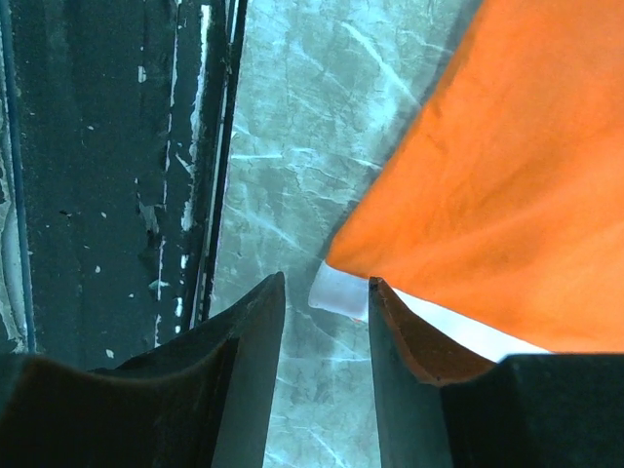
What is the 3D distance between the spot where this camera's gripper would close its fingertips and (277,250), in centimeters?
2.5

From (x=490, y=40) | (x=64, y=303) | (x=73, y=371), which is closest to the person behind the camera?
(x=73, y=371)

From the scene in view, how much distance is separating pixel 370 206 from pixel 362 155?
0.02m

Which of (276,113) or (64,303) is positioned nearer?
(276,113)

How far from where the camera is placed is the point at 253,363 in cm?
9.8

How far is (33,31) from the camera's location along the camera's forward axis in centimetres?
13.5

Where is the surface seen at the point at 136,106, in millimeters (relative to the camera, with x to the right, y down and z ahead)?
(-58, -42, 144)

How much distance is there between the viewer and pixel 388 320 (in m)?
0.10

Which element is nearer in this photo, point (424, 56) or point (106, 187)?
point (424, 56)

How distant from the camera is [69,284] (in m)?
0.17

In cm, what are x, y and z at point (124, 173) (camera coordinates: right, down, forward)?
(-6.6, -2.2, 15.3)

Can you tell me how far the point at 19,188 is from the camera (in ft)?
0.51

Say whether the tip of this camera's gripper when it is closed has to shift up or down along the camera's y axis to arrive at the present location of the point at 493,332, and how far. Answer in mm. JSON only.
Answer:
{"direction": "down", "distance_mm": 22}

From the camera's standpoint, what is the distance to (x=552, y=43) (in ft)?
0.41

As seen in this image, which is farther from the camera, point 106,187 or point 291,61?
point 106,187

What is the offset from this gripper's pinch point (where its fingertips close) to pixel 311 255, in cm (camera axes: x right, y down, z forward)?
(-0.4, -1.0, 1.4)

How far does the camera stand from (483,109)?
135mm

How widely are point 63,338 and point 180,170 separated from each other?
94 millimetres

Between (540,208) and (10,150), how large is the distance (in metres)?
0.18

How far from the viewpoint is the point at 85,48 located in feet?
0.45

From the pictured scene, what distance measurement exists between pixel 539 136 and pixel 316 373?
13.0cm

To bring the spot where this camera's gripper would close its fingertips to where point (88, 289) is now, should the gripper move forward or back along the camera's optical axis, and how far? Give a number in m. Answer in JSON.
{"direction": "forward", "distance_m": 0.025}

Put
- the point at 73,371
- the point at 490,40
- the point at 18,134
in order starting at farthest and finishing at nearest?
the point at 18,134 → the point at 490,40 → the point at 73,371

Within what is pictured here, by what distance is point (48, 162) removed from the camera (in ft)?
0.50

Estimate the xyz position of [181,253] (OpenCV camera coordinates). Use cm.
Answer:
(-5.0, 0.8, 16.6)

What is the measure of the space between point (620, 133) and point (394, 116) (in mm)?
75

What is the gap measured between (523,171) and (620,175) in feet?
0.11
